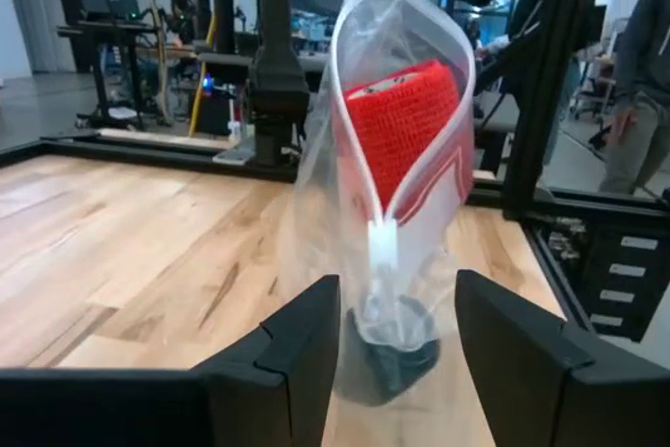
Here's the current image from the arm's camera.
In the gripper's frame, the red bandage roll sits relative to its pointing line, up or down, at 5 cm up.
